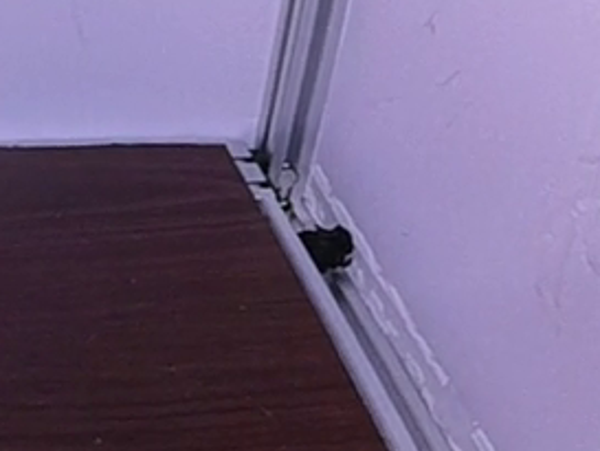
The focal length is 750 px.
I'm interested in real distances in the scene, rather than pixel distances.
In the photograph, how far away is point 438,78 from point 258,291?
0.133 meters

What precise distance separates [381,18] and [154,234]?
16.9 centimetres

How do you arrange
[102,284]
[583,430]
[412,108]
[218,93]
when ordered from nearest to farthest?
[583,430] → [102,284] → [412,108] → [218,93]

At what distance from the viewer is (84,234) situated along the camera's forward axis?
0.340 metres

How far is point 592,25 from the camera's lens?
256mm

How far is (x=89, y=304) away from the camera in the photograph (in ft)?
0.985

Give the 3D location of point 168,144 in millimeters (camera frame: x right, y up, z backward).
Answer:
(-77, 48, -433)

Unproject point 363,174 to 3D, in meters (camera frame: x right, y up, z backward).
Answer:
(0.036, 0.028, -0.417)

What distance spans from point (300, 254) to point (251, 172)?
10.0 centimetres

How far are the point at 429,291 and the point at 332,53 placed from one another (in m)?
0.162

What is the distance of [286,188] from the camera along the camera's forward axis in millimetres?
463

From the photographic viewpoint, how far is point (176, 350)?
28.9 centimetres

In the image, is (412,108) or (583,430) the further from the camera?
(412,108)

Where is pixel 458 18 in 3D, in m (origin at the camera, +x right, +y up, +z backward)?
(0.074, 0.095, -0.333)

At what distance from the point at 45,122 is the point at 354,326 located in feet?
0.718

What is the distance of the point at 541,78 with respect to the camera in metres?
0.284

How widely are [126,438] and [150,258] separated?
0.107 m

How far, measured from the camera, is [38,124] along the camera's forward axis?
16.86 inches

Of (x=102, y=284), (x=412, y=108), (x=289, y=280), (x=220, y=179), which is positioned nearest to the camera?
(x=102, y=284)

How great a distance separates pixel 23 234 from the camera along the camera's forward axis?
1.082ft

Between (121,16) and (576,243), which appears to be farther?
(121,16)

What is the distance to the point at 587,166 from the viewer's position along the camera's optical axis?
0.263 m

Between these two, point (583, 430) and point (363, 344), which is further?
point (363, 344)
